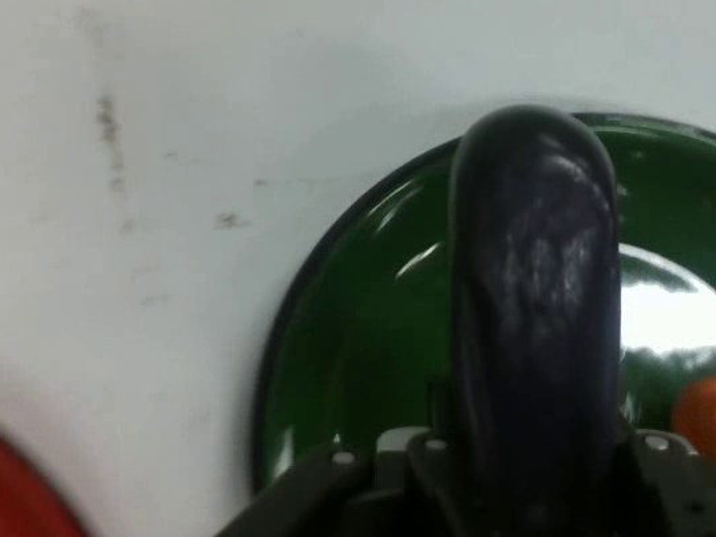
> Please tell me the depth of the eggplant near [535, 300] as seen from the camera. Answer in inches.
5.4
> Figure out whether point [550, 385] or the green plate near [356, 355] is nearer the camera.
point [550, 385]
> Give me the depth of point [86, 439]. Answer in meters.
0.287
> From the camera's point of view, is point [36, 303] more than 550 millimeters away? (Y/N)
N
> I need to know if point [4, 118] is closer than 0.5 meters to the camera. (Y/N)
Y
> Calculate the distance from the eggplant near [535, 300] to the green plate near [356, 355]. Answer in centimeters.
15.3
